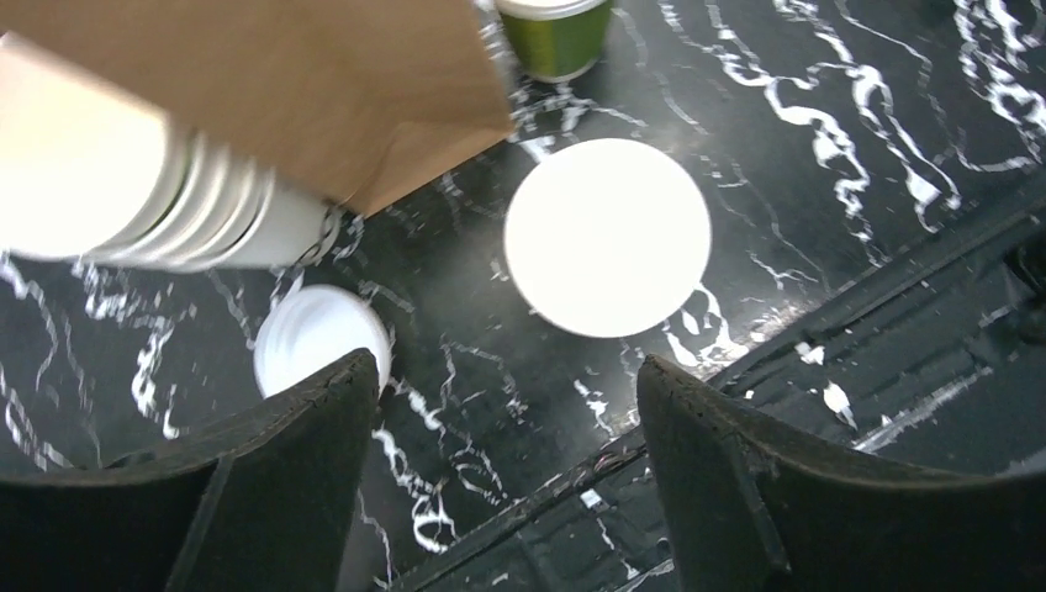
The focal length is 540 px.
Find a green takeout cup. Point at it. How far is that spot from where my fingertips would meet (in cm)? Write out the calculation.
Where the fingertips would meet: at (504, 364), depth ≈ 14.9 cm
Green takeout cup: at (554, 27), depth ≈ 27.1 cm
Forward = object depth − fingertip depth = 27.1 − 14.9 = 12.2 cm
Right of the fingertips ≈ 2.3 cm
Down from the fingertips ≈ -15.8 cm
Distance = √(forward² + right² + down²) = √(12.2² + 2.3² + (-15.8)²) = 20.1 cm
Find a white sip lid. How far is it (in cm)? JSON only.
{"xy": [321, 323], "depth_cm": 33.2}
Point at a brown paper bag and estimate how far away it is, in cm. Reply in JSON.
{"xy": [347, 89], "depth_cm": 23.9}
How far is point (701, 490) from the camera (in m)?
0.100
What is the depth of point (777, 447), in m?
0.081
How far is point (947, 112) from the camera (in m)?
0.329
